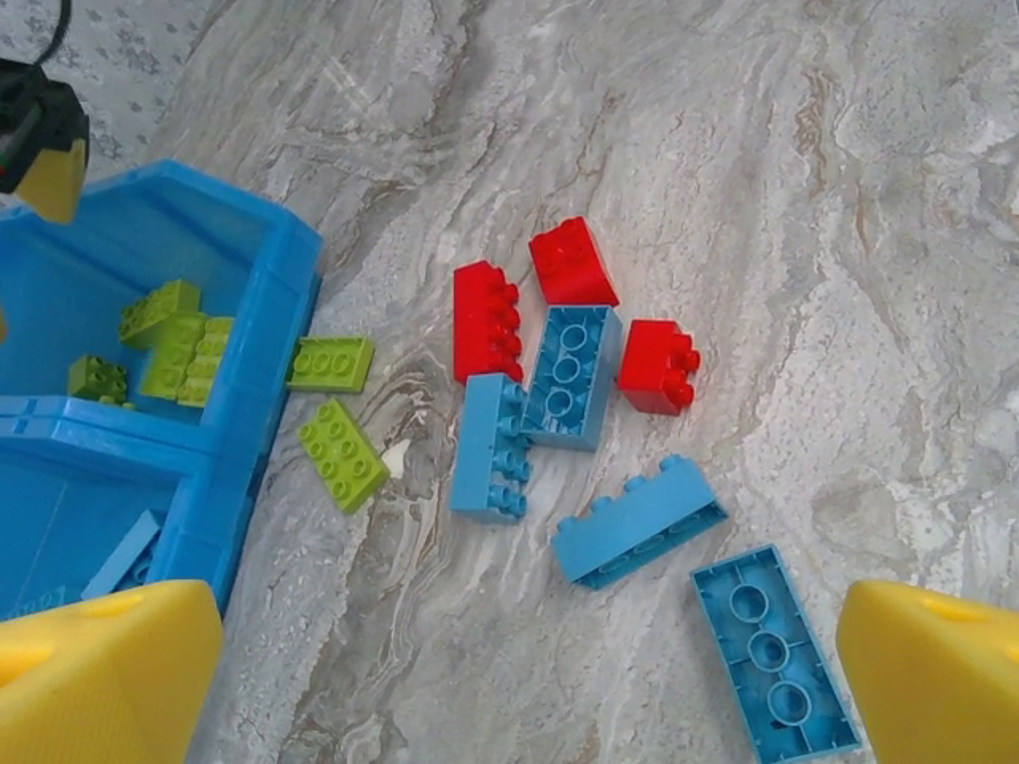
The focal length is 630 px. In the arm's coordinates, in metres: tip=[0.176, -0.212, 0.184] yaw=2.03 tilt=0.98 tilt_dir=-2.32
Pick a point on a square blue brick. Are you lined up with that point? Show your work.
Square blue brick: at (581, 341)
Spot straight below the gripper: (734, 654)
Offset right in the picture ~ -0.052 m
Offset up in the picture ~ 0.137 m
Picture right, in the arm's axes = (cos(yaw), sin(yaw)) = (cos(2.03), sin(2.03)) = (-0.443, 0.896)
Picture up, in the arm's axes = (-sin(yaw), cos(yaw)) = (-0.896, -0.443)
Move = offset right * picture right + offset up * picture up = -0.052 * (-0.443, 0.896) + 0.137 * (-0.896, -0.443) = (-0.100, -0.107) m
Goal = tip + move = (0.176, -0.212) + (-0.100, -0.107) = (0.076, -0.319) m
Distance to move = sqrt((-0.100)**2 + (-0.107)**2) = 0.146 m
Lined up (within 0.02 m)? 0.146 >= 0.02, so no
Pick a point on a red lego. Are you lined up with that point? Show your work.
Red lego: at (567, 258)
Spot straight below the gripper: (734, 654)
Offset right in the picture ~ -0.055 m
Offset up in the picture ~ 0.182 m
Picture right, in the arm's axes = (cos(yaw), sin(yaw)) = (cos(2.03), sin(2.03)) = (-0.443, 0.896)
Picture up, in the arm's axes = (-sin(yaw), cos(yaw)) = (-0.896, -0.443)
Move = offset right * picture right + offset up * picture up = -0.055 * (-0.443, 0.896) + 0.182 * (-0.896, -0.443) = (-0.139, -0.130) m
Goal = tip + move = (0.176, -0.212) + (-0.139, -0.130) = (0.037, -0.342) m
Distance to move = sqrt((-0.139)**2 + (-0.130)**2) = 0.190 m
Lined up (within 0.02 m)? 0.190 >= 0.02, so no
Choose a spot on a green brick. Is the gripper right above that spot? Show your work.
Green brick: at (352, 470)
Spot straight below the gripper: (734, 654)
Offset right in the picture ~ -0.183 m
Offset up in the picture ~ 0.093 m
Picture right, in the arm's axes = (cos(yaw), sin(yaw)) = (cos(2.03), sin(2.03)) = (-0.443, 0.896)
Picture up, in the arm's axes = (-sin(yaw), cos(yaw)) = (-0.896, -0.443)
Move = offset right * picture right + offset up * picture up = -0.183 * (-0.443, 0.896) + 0.093 * (-0.896, -0.443) = (-0.002, -0.205) m
Goal = tip + move = (0.176, -0.212) + (-0.002, -0.205) = (0.174, -0.417) m
Distance to move = sqrt((-0.002)**2 + (-0.205)**2) = 0.205 m
Lined up (within 0.02 m)? 0.205 >= 0.02, so no
